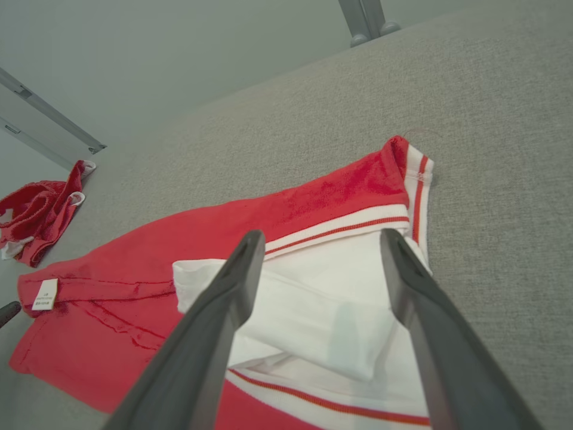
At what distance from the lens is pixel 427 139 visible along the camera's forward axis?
0.197 meters

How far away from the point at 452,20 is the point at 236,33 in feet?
1.622

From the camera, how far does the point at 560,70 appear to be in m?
0.174

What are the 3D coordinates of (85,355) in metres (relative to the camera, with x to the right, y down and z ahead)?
(-0.170, 0.119, 0.256)

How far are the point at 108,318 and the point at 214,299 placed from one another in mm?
237

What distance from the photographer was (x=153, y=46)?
0.703 meters

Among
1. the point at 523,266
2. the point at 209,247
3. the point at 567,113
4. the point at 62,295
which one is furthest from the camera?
the point at 62,295

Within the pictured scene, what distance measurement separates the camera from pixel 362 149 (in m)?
0.222

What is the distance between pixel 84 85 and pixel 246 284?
1032 mm

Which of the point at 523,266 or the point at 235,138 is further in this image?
the point at 235,138

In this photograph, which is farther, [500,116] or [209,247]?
[209,247]

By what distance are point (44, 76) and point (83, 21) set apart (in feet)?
0.949

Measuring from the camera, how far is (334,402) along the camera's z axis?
0.460 ft

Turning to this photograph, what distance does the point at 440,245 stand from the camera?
0.516 feet

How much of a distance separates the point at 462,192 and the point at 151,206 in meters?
0.308

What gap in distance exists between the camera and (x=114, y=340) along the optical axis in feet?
0.801

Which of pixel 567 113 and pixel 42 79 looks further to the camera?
pixel 42 79

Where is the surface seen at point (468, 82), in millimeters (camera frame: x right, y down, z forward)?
(136, -100, 208)

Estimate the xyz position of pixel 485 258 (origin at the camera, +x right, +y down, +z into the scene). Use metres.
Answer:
(0.103, 0.022, 0.143)

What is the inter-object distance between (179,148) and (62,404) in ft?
0.951

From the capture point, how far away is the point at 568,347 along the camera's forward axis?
0.112 metres

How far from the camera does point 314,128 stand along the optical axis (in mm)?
265

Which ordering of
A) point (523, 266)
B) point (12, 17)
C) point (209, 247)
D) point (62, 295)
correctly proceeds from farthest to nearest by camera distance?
point (12, 17) > point (62, 295) > point (209, 247) > point (523, 266)
